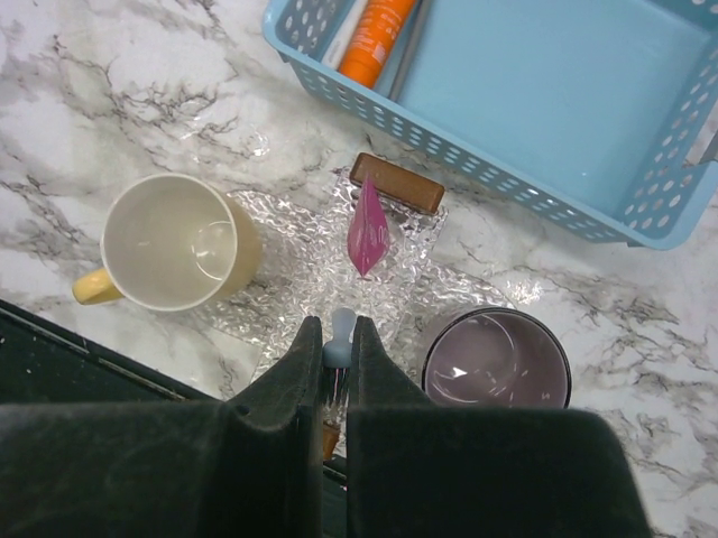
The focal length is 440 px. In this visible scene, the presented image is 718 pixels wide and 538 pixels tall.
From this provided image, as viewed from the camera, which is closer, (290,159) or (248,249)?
(248,249)

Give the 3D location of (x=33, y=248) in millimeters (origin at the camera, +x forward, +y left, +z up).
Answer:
(364, 276, 20)

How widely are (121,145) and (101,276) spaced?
0.502ft

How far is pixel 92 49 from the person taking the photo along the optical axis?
0.36m

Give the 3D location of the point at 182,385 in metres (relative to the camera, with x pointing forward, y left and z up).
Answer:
(0.360, 0.148, -0.093)

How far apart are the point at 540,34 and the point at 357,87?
18.0 cm

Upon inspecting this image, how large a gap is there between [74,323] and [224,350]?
0.13 meters

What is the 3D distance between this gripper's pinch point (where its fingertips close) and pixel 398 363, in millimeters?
214

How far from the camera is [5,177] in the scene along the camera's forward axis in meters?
0.36

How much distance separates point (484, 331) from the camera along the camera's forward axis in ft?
1.12

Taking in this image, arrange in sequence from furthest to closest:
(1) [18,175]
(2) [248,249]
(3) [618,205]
(1) [18,175] > (3) [618,205] > (2) [248,249]

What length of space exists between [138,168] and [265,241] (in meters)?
0.12

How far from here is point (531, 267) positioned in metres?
0.35

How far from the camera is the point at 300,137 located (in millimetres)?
356

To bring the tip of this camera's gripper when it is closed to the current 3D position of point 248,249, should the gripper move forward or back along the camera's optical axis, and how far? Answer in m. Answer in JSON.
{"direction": "forward", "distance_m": 0.129}

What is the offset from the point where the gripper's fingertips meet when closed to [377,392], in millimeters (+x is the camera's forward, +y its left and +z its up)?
(-65, -9, -3)

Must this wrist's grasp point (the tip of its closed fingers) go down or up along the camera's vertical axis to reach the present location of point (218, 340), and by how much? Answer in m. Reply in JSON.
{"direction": "down", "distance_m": 0.036}

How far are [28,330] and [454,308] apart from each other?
1.161 ft

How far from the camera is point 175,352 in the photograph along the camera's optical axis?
0.36 metres

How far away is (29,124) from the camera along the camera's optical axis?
364 mm

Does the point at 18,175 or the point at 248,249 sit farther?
the point at 18,175

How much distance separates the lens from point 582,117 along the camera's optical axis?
13.60 inches

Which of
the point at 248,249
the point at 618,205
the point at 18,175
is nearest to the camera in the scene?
the point at 248,249

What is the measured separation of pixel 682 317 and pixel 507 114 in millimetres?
213

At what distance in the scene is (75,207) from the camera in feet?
1.19

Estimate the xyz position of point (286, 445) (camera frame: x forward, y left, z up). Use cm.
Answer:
(6.3, 1.1, -2.5)
